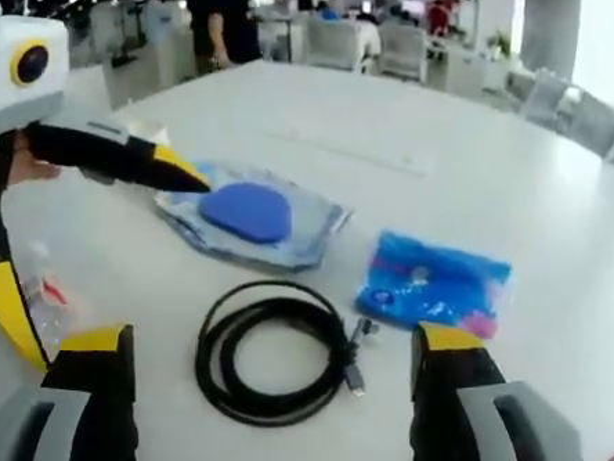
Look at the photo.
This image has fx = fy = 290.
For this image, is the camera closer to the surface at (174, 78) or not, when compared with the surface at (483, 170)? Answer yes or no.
No
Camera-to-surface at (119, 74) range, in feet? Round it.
11 feet
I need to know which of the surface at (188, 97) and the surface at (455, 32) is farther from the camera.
The surface at (455, 32)
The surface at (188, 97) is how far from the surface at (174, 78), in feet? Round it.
11 feet
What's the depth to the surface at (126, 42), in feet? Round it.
11 feet
